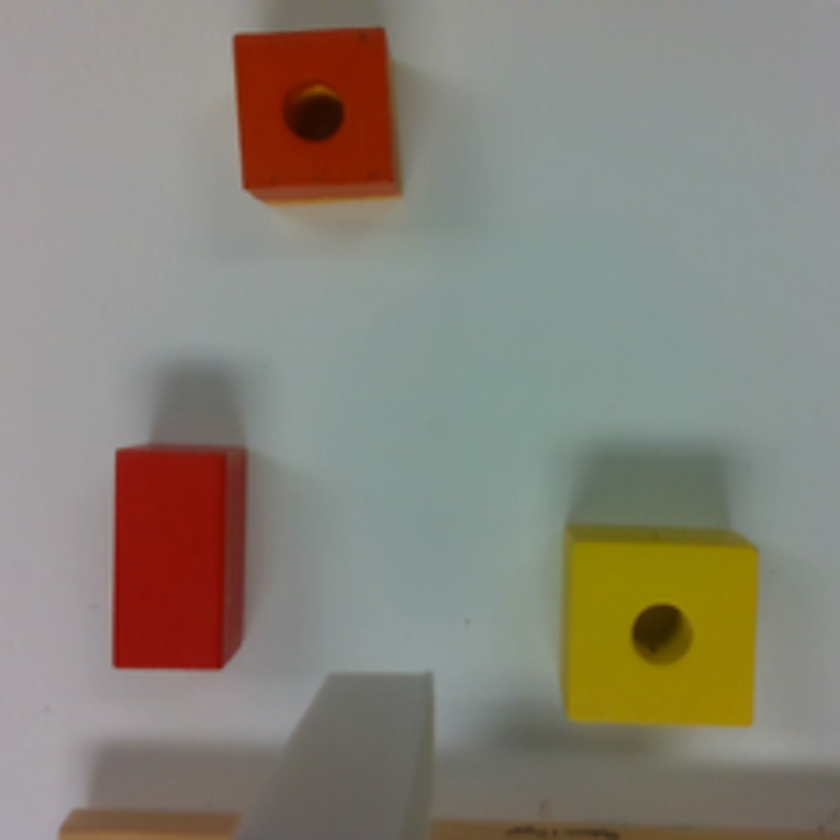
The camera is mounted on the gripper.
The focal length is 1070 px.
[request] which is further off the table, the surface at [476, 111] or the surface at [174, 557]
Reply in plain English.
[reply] It's the surface at [174, 557].
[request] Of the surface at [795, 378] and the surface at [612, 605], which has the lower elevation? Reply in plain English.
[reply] The surface at [795, 378] is lower.
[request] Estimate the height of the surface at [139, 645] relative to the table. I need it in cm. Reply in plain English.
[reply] It's 2.9 centimetres up.
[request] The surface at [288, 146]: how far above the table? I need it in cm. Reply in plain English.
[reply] It's 2.6 centimetres up.
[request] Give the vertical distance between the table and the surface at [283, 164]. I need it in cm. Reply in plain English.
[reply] It's 2.6 centimetres up.
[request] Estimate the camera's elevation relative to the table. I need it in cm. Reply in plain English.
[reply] The camera is at 30.4 centimetres.
